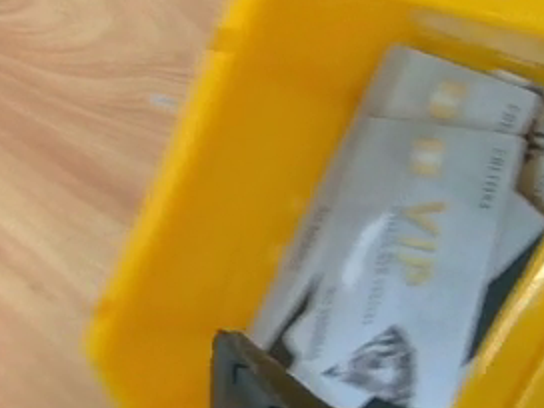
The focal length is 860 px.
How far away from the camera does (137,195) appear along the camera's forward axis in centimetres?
37.1

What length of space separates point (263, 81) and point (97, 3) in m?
0.17

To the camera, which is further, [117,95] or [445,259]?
[117,95]

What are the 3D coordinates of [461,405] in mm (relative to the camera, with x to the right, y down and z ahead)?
(40, 44, 200)

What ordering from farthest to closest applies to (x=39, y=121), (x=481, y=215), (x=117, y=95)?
(x=39, y=121) → (x=117, y=95) → (x=481, y=215)

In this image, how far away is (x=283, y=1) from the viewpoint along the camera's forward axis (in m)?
0.25

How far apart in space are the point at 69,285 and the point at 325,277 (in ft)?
0.47

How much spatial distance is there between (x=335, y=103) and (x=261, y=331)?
0.08 m

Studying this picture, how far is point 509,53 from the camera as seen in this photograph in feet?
0.81

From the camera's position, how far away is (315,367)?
29.2 centimetres

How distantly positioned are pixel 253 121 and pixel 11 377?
20.6cm

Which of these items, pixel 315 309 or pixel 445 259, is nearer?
pixel 445 259

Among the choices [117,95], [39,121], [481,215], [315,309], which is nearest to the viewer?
[481,215]

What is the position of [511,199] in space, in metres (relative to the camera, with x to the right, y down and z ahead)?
(0.067, -0.001, 0.267)

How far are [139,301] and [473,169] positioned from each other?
0.11 meters

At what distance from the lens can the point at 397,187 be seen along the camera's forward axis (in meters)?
0.29

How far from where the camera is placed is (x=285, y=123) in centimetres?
27.8

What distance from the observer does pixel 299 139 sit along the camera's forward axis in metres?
0.29

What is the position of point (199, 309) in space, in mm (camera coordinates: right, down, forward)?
(-25, 35, 288)

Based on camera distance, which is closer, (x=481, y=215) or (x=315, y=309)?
(x=481, y=215)

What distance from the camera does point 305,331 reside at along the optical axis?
0.973 feet

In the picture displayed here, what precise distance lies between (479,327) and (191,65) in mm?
166

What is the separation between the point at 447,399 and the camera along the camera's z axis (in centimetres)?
26.6
